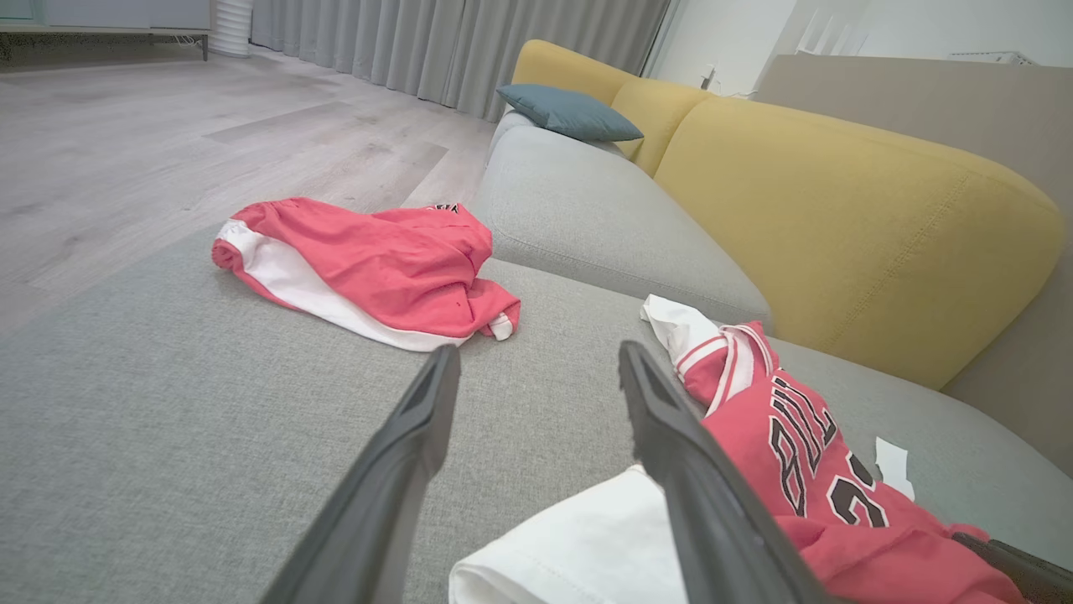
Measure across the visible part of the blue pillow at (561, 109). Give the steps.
Actual size ≈ 64.3 cm
Edges: (497, 88), (641, 136)
Size in pixels = sqrt((641 - 497)^2 + (136 - 88)^2) = 152 px
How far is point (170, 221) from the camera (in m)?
0.929
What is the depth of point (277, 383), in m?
0.223
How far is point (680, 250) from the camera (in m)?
0.737
